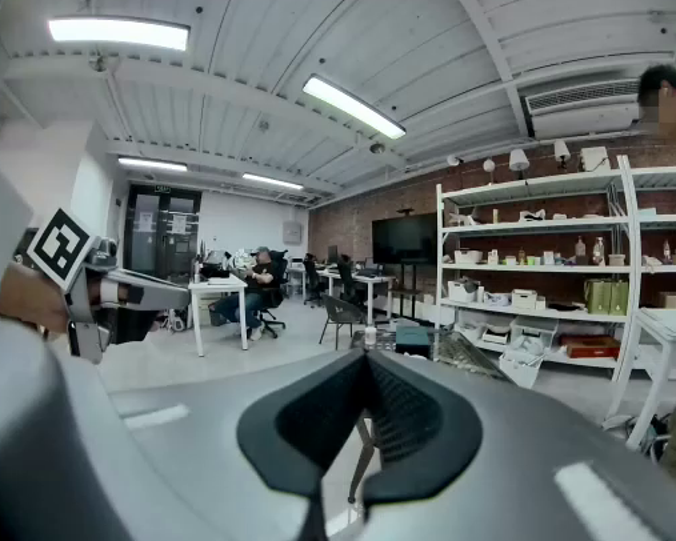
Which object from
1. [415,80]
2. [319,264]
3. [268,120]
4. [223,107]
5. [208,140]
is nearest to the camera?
[415,80]

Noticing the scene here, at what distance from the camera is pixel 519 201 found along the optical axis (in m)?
1.78

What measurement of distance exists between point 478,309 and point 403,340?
6.957ft

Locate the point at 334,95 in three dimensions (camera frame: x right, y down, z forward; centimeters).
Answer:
(-8.5, -153.4, 140.3)

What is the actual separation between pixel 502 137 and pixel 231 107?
3.79 metres

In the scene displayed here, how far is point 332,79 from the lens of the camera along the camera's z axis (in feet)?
5.07

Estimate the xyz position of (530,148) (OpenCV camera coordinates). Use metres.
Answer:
(2.364, -1.500, 1.545)

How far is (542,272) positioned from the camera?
1.63 meters

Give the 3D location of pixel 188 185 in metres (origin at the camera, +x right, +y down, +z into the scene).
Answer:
(-3.613, -1.899, 4.055)

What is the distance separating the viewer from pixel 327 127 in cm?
223.5

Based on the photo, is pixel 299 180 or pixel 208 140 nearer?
pixel 208 140

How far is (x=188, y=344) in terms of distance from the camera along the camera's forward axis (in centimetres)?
218.1

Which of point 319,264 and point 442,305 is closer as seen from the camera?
point 442,305

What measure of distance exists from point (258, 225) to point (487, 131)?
5590mm

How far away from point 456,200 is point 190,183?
5.53 m

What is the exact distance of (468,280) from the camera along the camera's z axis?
1.86 m

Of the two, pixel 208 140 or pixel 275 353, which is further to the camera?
pixel 208 140

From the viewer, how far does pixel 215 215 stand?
15.927 feet

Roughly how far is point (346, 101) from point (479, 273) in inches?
101.13

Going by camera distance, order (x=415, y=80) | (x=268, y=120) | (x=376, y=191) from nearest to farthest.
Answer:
1. (x=415, y=80)
2. (x=268, y=120)
3. (x=376, y=191)

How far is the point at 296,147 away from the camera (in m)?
3.02

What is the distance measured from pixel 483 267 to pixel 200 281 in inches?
128.15

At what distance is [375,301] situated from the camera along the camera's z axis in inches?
151.90
